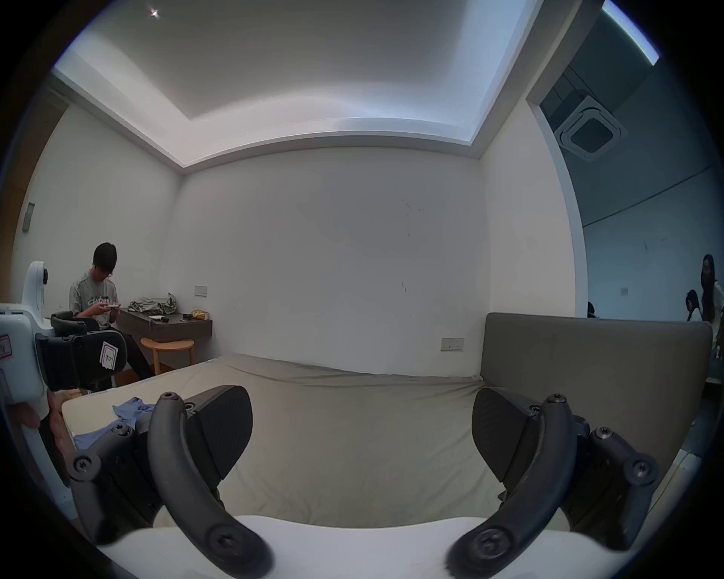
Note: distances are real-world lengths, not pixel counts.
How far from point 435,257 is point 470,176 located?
32.21 inches

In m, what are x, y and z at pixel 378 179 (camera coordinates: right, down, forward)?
(0.127, -0.889, 1.568)

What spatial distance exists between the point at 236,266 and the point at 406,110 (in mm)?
2058

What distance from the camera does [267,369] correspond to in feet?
4.307

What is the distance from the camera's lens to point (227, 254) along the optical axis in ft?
5.377

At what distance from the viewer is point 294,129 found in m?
1.563

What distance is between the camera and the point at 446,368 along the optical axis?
1.429 metres

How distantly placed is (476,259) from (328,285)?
3.701ft

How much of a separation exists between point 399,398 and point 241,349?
1317mm

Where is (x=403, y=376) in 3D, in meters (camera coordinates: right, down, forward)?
(0.293, 0.610, 1.415)

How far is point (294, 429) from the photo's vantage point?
2.307 feet

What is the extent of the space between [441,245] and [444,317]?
1.729 ft

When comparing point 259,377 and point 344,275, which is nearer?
point 259,377

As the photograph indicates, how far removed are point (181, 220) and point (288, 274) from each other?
5.184ft

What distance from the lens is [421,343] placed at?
145.9 cm

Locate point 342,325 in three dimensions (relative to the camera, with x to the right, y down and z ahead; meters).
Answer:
(-0.137, 0.250, 1.514)

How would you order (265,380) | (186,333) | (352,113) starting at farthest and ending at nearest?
(352,113)
(186,333)
(265,380)

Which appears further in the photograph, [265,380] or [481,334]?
[481,334]

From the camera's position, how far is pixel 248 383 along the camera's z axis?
1032 mm

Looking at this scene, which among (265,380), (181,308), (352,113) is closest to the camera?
(265,380)

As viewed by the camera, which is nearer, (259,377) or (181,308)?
(259,377)

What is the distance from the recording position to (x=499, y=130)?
3.594ft

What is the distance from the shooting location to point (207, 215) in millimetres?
1700
